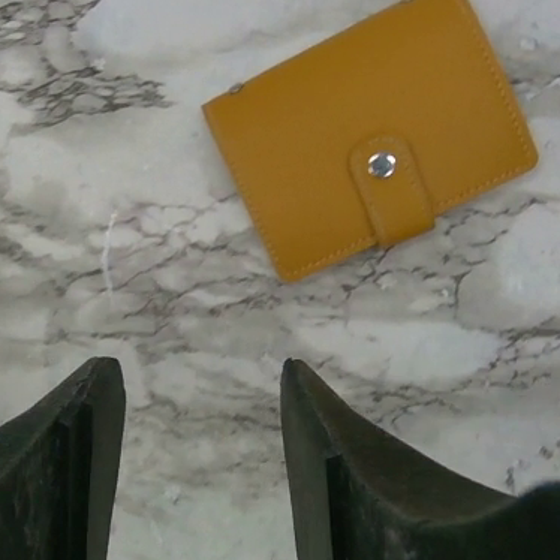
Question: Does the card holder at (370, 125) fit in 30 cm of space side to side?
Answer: Yes.

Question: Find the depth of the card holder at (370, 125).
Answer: 9.3 in.

